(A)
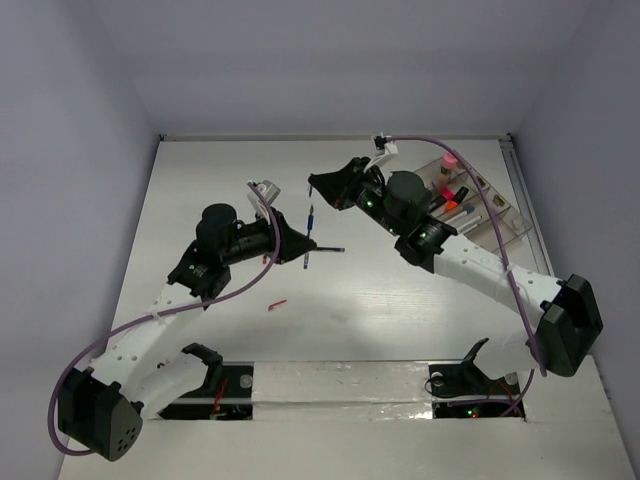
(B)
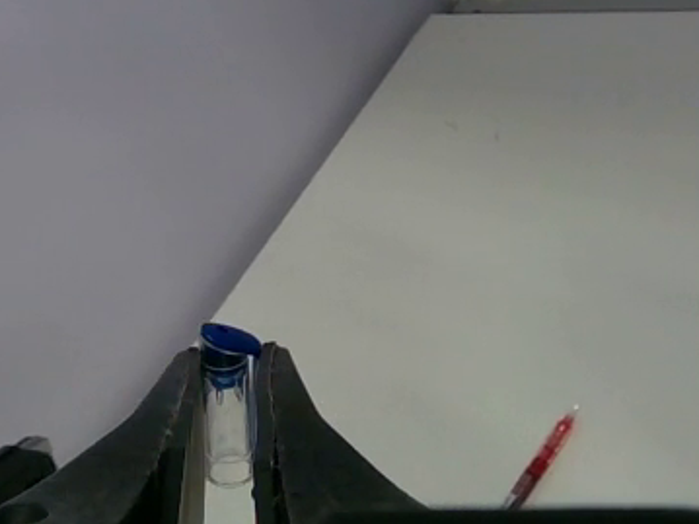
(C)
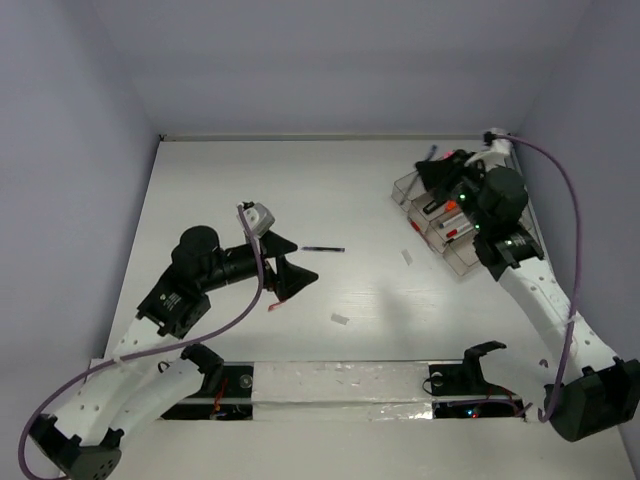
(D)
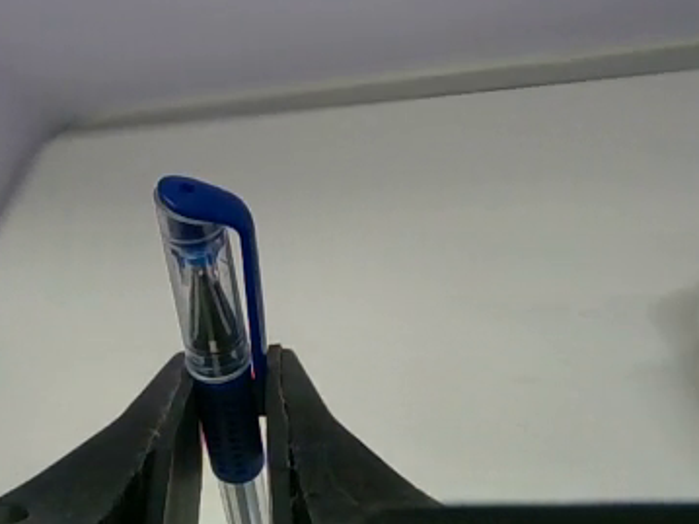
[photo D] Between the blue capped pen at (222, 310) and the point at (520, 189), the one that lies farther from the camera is the point at (520, 189).
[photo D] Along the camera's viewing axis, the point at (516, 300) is 0.52 m out.
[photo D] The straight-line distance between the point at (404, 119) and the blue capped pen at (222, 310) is 0.57 m.
